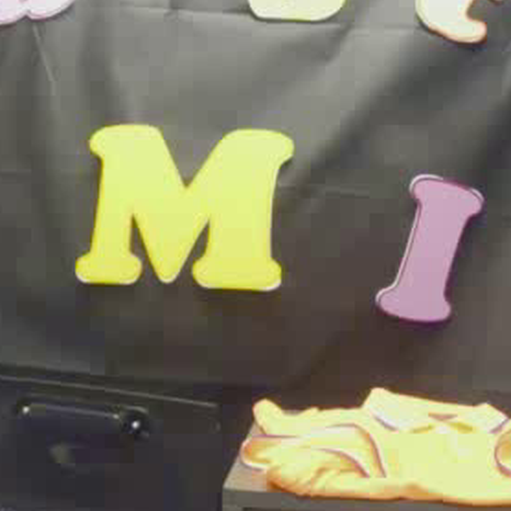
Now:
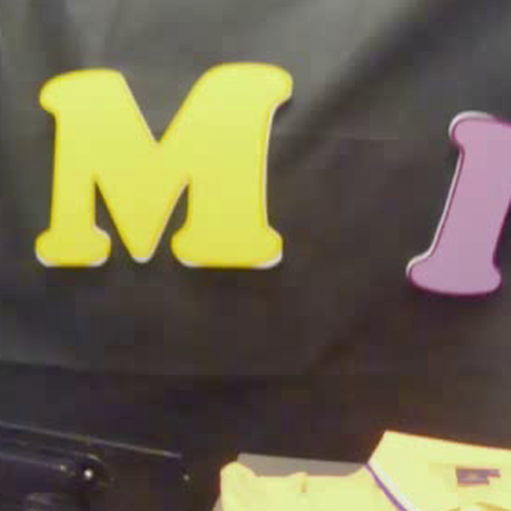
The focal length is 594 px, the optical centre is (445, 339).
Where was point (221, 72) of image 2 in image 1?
[238, 135]
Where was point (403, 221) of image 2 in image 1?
[374, 259]
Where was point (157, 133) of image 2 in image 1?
[186, 180]
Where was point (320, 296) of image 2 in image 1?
[308, 318]
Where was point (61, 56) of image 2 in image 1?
[107, 111]
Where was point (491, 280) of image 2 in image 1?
[443, 310]
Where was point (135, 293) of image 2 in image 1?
[159, 308]
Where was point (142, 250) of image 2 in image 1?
[167, 273]
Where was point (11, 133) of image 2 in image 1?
[59, 170]
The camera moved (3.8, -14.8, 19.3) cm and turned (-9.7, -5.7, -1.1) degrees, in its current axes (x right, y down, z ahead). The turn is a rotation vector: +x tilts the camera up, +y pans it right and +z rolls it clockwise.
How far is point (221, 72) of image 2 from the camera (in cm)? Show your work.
Match in image 1: (238, 135)
Lens distortion: too large to triangulate
Depth by eye ≈ 66.1 cm
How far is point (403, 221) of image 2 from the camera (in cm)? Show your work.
Match in image 1: (374, 259)
Lens distortion: too large to triangulate
Depth by eye ≈ 77.7 cm
